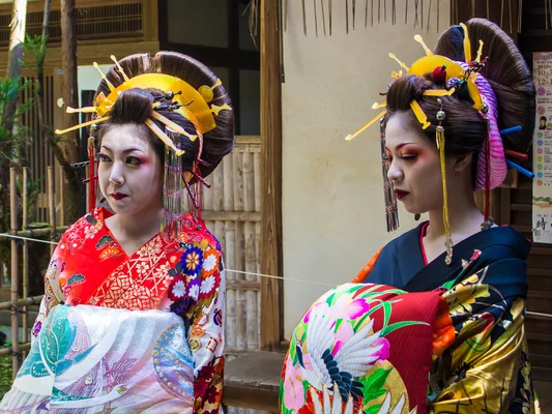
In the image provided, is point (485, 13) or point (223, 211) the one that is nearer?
point (485, 13)

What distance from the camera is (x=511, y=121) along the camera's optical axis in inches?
124

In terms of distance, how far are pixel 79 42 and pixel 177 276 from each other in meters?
6.77

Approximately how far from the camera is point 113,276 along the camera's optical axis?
3486 millimetres

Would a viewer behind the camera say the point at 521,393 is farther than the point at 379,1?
No

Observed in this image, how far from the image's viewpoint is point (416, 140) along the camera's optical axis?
119 inches

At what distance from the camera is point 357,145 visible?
599 cm

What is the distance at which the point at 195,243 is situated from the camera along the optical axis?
3.55 meters

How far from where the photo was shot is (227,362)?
245 inches

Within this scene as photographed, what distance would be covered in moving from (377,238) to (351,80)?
1028 millimetres

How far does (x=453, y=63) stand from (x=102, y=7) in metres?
7.11

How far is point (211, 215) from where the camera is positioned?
7260 millimetres

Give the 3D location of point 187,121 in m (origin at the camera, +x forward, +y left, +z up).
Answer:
(3.56, 0.34, 0.33)

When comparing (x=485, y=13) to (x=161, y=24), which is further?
(x=161, y=24)

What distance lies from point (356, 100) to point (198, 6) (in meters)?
4.21

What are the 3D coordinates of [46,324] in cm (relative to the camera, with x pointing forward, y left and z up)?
(351, 87, -45)

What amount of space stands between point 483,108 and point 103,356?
5.24 ft

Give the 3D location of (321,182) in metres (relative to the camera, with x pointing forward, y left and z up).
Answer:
(6.10, -0.30, 0.16)

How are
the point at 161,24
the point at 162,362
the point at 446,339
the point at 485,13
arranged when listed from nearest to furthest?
the point at 446,339 → the point at 162,362 → the point at 485,13 → the point at 161,24

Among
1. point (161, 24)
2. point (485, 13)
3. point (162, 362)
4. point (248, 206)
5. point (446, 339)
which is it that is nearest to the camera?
point (446, 339)

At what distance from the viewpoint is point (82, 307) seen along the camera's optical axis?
345 centimetres

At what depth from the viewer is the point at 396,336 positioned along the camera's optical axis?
286cm

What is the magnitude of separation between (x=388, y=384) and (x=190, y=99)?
1415 millimetres
